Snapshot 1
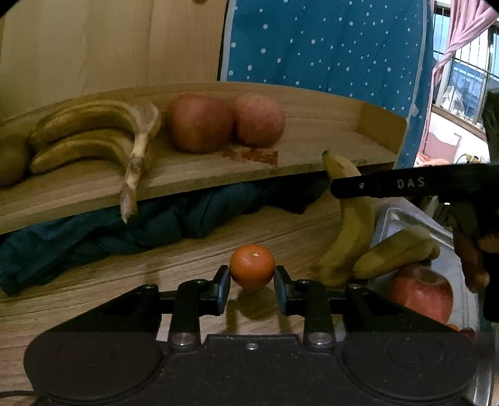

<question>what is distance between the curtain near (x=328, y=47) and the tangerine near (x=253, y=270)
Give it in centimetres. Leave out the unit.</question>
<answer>36.4</answer>
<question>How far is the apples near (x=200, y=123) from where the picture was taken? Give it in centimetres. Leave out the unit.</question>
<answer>20.3</answer>
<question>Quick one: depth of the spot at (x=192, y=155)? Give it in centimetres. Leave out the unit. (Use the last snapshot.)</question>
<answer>22.1</answer>
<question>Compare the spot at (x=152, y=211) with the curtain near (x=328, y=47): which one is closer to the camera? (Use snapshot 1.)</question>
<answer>spot at (x=152, y=211)</answer>
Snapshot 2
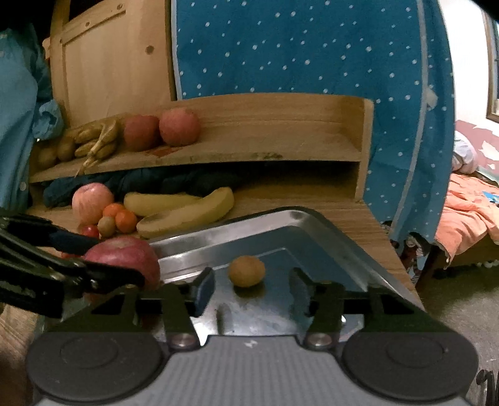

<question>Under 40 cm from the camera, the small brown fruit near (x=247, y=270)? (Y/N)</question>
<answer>Y</answer>
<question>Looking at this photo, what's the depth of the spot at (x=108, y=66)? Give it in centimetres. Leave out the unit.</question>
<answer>32.7</answer>
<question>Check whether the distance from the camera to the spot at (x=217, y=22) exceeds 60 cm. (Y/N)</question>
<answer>N</answer>
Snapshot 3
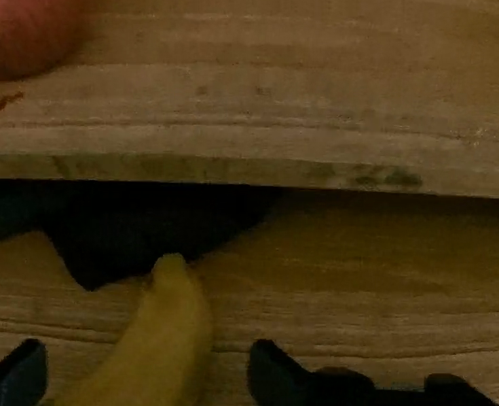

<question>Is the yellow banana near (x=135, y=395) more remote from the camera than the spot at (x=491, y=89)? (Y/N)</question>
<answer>N</answer>
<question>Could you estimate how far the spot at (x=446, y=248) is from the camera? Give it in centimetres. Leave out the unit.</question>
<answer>21.6</answer>
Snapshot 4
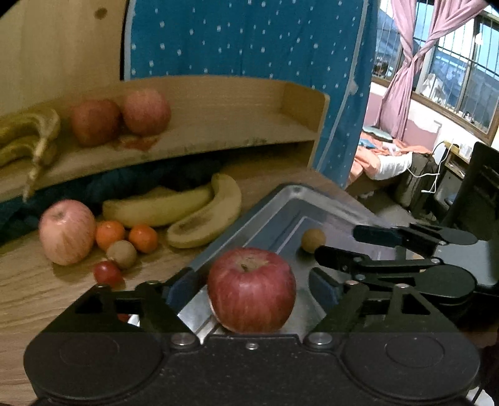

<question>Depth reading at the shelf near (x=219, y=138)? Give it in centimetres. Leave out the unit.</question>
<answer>29.5</answer>
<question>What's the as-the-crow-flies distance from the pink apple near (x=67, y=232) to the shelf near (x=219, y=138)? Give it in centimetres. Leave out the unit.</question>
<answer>21.5</answer>
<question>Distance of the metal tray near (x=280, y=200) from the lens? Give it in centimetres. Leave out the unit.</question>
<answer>30.3</answer>
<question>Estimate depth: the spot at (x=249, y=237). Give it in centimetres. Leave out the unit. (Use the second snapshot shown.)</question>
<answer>23.8</answer>
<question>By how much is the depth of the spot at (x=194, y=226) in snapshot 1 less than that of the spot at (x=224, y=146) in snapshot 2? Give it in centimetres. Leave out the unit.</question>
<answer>9.1</answer>
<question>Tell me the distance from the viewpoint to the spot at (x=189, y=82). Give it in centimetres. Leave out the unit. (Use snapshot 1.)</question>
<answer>23.5</answer>
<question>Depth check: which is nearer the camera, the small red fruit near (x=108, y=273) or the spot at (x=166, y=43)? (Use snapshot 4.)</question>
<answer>small red fruit near (x=108, y=273)</answer>
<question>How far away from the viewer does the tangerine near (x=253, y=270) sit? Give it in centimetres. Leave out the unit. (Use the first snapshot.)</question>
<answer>14.4</answer>
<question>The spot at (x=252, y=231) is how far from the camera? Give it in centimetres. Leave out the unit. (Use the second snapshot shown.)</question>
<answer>24.2</answer>
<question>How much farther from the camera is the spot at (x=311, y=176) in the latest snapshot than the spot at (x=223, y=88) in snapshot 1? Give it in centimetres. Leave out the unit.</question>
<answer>13.0</answer>
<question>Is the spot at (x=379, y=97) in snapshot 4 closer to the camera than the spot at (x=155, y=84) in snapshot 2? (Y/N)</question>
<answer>N</answer>
